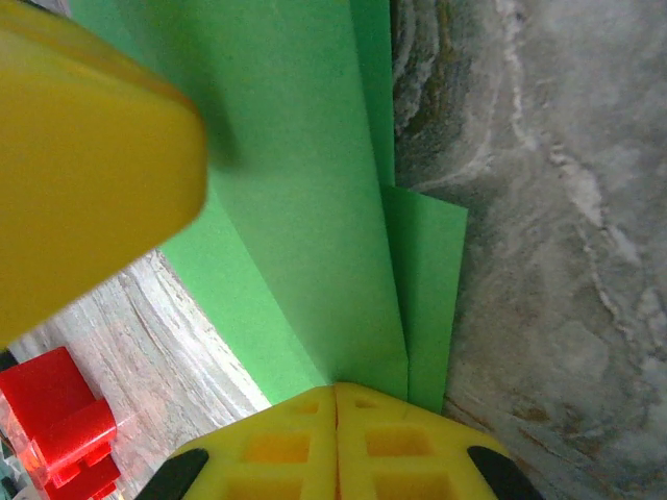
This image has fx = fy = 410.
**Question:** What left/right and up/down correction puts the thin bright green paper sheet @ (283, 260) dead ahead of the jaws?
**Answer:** left: 1.1 cm, up: 3.6 cm

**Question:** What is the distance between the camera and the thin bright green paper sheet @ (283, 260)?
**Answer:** 7.9 cm

